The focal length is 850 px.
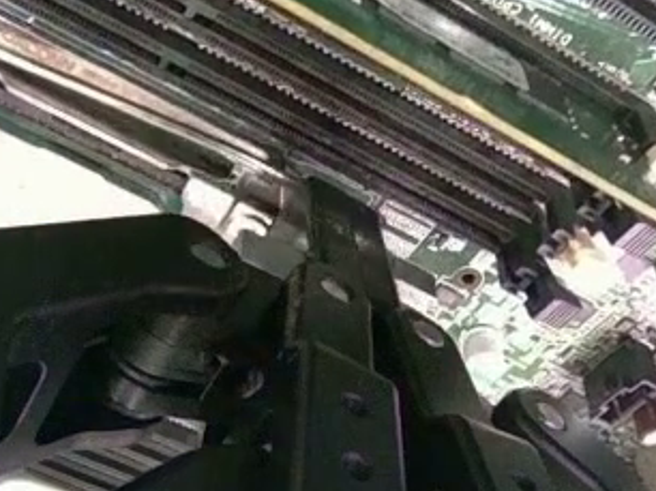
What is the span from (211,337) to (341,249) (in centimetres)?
3.5

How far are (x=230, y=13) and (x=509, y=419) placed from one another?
7.7 centimetres

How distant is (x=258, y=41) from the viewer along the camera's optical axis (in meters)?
0.143

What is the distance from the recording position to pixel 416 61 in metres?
0.114

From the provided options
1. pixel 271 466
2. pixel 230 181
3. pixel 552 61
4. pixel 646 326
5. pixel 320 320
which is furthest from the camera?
pixel 646 326

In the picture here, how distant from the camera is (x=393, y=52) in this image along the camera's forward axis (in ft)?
0.370

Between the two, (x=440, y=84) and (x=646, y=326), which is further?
(x=646, y=326)

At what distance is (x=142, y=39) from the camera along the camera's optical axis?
5.58 inches

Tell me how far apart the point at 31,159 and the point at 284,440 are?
93 millimetres

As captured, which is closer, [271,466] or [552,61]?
[271,466]

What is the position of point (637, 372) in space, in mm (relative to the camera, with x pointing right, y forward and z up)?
(63, 178, -26)

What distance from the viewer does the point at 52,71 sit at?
14.7cm

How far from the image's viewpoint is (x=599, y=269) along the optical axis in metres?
0.149

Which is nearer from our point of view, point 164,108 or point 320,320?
point 320,320

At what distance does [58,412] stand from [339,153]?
0.246ft

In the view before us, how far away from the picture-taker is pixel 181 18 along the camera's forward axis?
139 mm

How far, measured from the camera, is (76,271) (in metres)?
0.094

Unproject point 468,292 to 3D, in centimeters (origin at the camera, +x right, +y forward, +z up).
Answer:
(2.9, 17.9, -1.0)

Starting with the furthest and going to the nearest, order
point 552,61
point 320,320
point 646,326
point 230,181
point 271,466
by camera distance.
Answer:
point 646,326, point 230,181, point 552,61, point 320,320, point 271,466

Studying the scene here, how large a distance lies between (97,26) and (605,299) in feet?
0.370

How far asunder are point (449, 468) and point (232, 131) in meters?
0.082

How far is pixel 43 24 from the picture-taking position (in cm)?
14.2

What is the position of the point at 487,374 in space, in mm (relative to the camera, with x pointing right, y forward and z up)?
(36, 196, -29)
